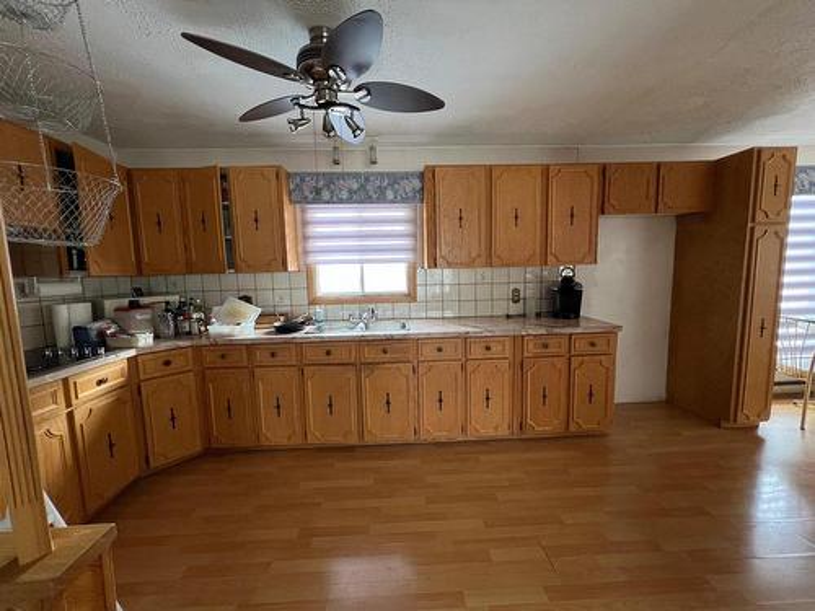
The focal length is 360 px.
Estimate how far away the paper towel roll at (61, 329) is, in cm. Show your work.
Opposite edges: (59, 304), (65, 348)
True size ≈ 29.0 cm
Apparent size = √((65 - 59)² + (348 - 304)²) = 44 px
Depth = focal length · true size / apparent size = 360 · 29.0 / 44 = 237.3 cm
